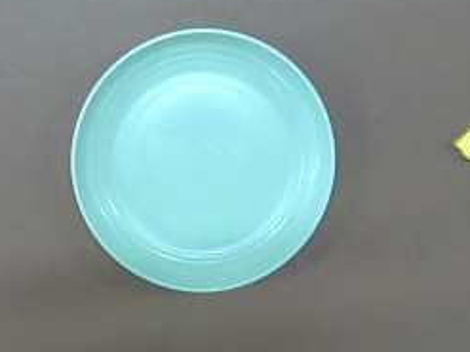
- the green plate near (200, 160) physical width: 20 cm.
- range to the green plate near (200, 160): 57 cm.
